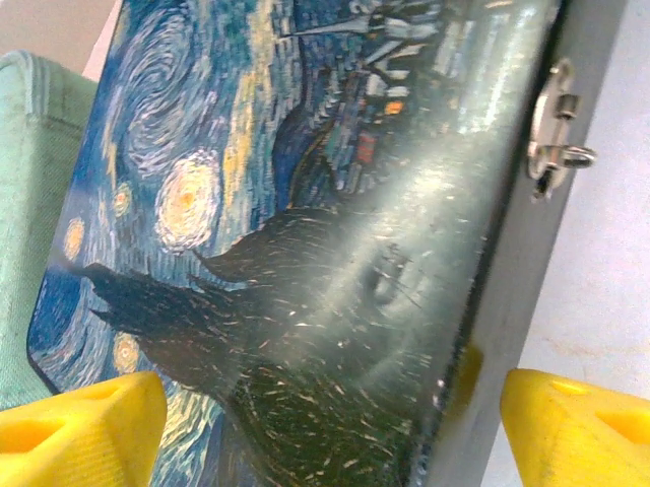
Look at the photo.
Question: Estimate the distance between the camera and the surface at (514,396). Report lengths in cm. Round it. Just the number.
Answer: 9

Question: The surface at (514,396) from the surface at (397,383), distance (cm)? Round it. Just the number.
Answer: 3

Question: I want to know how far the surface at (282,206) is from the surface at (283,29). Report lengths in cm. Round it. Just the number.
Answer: 5

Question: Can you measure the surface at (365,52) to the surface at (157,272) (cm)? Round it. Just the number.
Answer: 9

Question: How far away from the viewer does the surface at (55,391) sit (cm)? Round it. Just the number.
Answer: 15

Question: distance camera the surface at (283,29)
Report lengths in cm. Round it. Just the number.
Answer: 11

